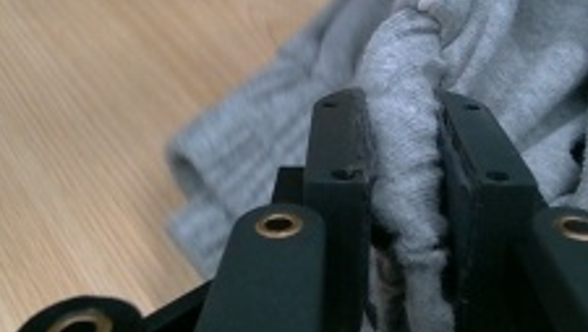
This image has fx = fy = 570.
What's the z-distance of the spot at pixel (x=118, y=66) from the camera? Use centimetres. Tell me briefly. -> The spot at pixel (x=118, y=66) appears at a camera distance of 22.3 centimetres.
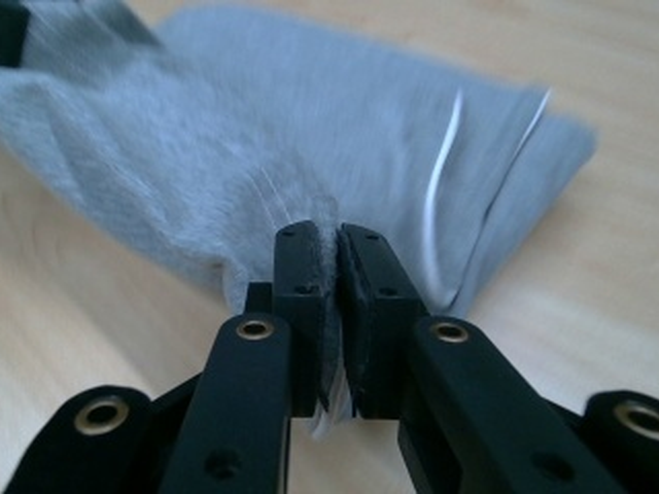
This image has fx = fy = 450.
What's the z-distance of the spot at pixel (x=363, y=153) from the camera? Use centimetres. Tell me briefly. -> The spot at pixel (x=363, y=153) appears at a camera distance of 20.9 centimetres.
